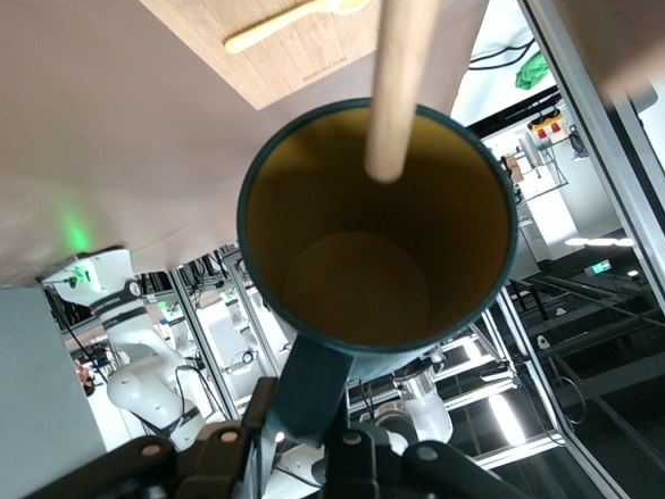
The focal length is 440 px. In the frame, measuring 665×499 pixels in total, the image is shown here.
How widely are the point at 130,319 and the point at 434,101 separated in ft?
3.092

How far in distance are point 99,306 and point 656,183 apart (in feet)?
3.753

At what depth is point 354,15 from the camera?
1.772ft

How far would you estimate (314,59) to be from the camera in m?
0.608

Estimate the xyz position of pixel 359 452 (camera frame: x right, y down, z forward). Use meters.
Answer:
(0.007, 0.052, 0.111)

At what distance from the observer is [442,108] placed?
1206mm

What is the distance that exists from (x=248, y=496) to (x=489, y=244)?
0.097 m

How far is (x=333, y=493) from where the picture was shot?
89mm

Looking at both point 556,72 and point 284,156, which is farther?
point 556,72

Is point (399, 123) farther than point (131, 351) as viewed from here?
No

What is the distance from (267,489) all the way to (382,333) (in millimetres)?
1000

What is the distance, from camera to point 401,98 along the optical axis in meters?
0.093

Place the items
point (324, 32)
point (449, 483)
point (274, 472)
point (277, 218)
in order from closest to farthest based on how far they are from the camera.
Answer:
point (449, 483), point (277, 218), point (324, 32), point (274, 472)

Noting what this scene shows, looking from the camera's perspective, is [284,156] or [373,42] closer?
[284,156]

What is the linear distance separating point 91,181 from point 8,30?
363mm

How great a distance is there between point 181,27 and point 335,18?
0.192 meters

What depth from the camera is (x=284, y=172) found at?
0.465 ft

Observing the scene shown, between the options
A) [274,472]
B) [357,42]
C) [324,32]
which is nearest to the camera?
[324,32]

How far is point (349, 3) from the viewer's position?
0.503 metres

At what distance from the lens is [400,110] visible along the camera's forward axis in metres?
0.096

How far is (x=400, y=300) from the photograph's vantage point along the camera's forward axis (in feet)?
0.611

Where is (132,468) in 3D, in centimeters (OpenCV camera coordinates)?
(-4.7, 5.2, 10.2)

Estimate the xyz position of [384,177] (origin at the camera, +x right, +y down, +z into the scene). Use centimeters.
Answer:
(1.5, -2.0, 12.3)
